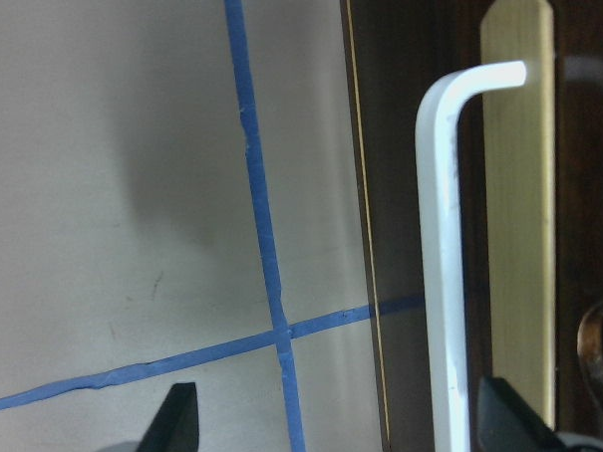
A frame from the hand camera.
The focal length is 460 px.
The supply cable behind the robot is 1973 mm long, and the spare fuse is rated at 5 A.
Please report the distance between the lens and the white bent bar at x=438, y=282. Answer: 151 millimetres.
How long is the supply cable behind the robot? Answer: The supply cable is 1973 mm long.
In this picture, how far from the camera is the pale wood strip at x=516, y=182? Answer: 152 millimetres.
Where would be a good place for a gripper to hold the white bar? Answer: Around its long straight section
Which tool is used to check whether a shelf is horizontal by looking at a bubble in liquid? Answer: A spirit level
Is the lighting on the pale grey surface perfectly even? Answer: No, a soft shadow darkens part of the grey surface.
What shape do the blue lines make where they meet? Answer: A cross
